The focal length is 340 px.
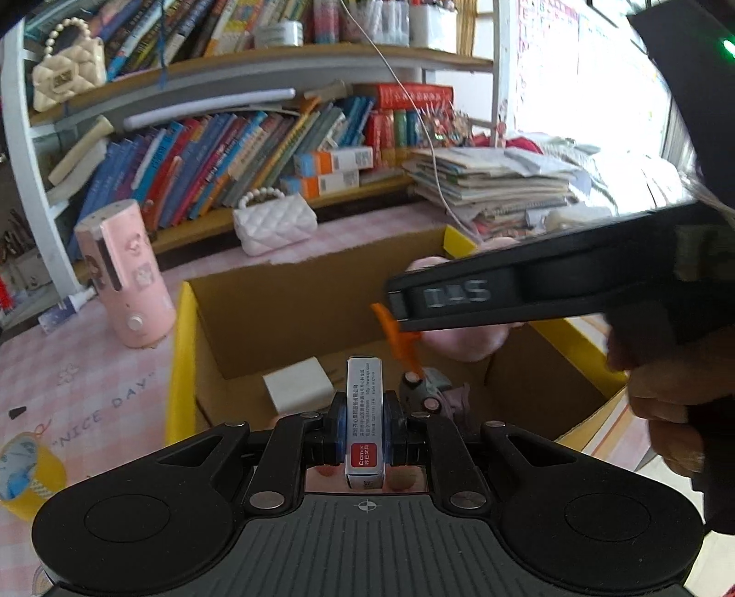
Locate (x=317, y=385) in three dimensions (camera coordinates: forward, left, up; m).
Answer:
(0.274, 0.042, -0.055)

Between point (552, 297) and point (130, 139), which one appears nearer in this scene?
point (552, 297)

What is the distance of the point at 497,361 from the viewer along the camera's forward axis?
273mm

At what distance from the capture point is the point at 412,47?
491 millimetres

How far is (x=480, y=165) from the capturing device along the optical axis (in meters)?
0.494

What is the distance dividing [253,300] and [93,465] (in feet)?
0.751

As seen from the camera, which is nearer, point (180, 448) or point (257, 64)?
point (180, 448)

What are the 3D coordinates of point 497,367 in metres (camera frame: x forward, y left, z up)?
(0.276, -0.109, -0.042)

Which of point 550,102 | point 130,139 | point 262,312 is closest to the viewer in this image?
point 262,312

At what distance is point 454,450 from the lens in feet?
0.258

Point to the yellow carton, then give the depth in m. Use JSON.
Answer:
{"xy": [183, 348], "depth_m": 0.188}

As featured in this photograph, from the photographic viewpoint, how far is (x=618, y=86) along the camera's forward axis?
1223mm

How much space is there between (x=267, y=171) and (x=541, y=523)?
64.8 cm

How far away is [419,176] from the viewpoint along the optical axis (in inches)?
24.09

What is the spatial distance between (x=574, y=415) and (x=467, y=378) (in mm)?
126

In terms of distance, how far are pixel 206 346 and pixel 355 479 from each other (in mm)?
205

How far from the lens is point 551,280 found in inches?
2.83

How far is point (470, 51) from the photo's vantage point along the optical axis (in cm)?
58.6
